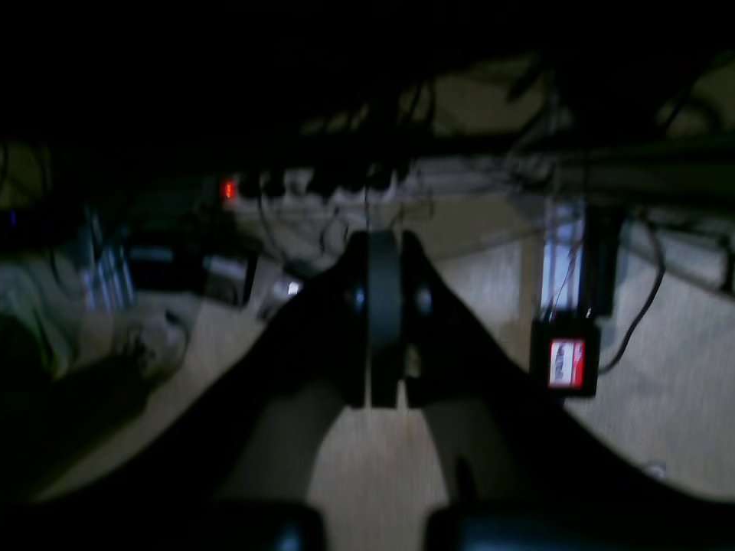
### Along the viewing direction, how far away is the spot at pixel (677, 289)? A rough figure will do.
643 mm.

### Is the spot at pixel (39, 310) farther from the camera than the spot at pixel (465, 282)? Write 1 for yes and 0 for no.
1

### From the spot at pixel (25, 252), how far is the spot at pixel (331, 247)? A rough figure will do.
454 mm.

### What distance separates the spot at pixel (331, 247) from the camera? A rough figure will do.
699 mm.

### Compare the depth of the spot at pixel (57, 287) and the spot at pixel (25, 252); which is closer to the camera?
The spot at pixel (25, 252).

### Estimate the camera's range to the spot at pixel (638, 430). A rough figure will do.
699 mm.

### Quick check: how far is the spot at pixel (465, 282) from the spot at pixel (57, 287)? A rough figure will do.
754 mm.

